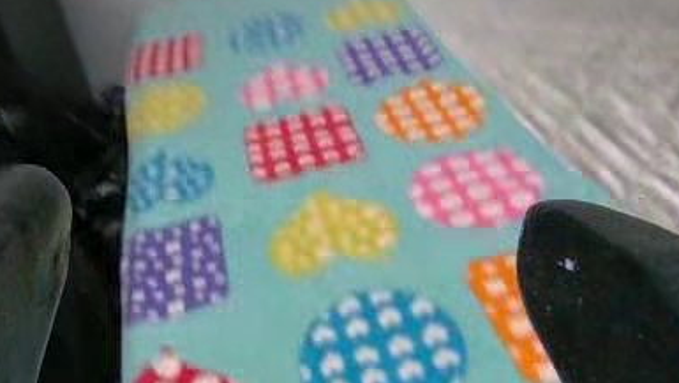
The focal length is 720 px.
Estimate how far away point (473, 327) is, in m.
0.559
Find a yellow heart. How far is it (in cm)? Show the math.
Pixel: (163, 108)
Edge pixels: (127, 116), (203, 101)
Size in the image = √((203 − 127)² + (116 − 101)²) = 77 px
Physical size ≈ 10.7 cm
Depth = focal length × physical size / size in the image = 720 × 10.7 / 77 = 100.1 cm
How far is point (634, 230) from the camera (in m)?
0.083
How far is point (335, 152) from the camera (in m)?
0.807
